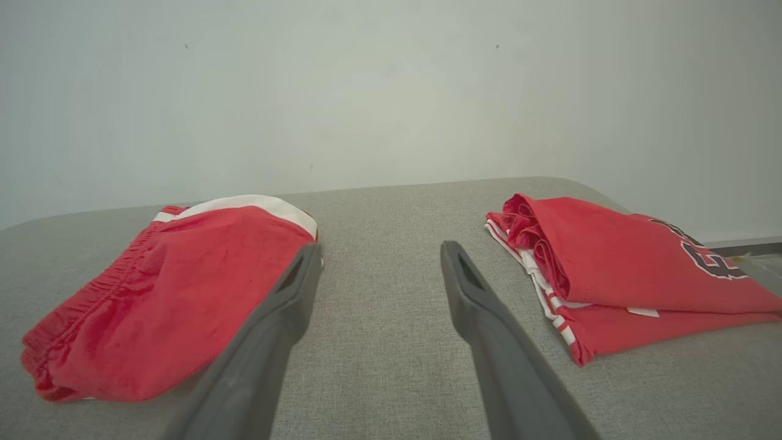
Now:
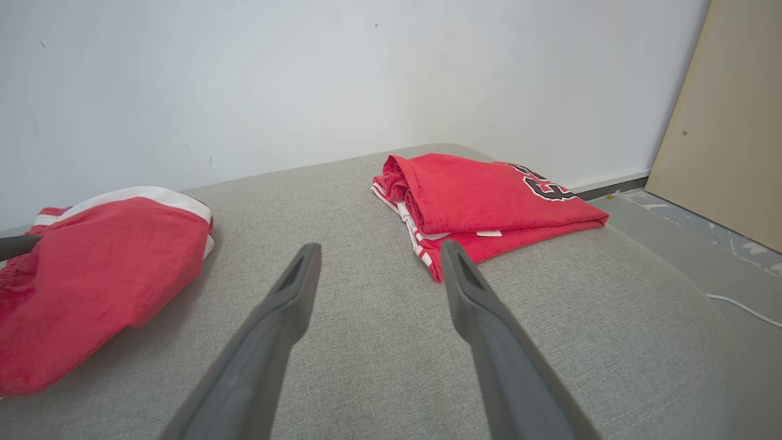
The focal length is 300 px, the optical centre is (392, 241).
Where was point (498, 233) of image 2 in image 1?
[655, 313]
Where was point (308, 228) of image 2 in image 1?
[417, 262]
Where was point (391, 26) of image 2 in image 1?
[515, 49]
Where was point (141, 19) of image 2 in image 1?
[275, 30]
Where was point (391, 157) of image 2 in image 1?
[517, 196]
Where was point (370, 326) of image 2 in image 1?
hidden
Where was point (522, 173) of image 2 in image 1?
[678, 236]
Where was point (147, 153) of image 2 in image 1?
[259, 154]
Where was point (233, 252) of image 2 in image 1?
[341, 276]
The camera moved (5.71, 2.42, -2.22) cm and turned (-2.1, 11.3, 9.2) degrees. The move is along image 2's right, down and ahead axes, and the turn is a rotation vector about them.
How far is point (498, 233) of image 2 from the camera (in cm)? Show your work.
Match in image 1: (655, 313)
Lens distortion: too large to triangulate
Estimated depth ≈ 27.8 cm
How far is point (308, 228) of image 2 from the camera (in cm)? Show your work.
Match in image 1: (417, 262)
Lens distortion: small
With the camera's turn undone = (417, 262) rotated by (2.1, -11.3, -9.2) degrees = (360, 252)
Shift in x = 360 − 308 = 52 px
Pixels from centre = 360 − 392 = -32 px
Depth = (focal length × move right − pixels from centre × move ahead) ÷ shift = (300 × 5.71 − (-32) × (-2.22)) ÷ 52 = (1713 − 71.04) ÷ 52 = 1641.96 ÷ 52 = 31.6 cm
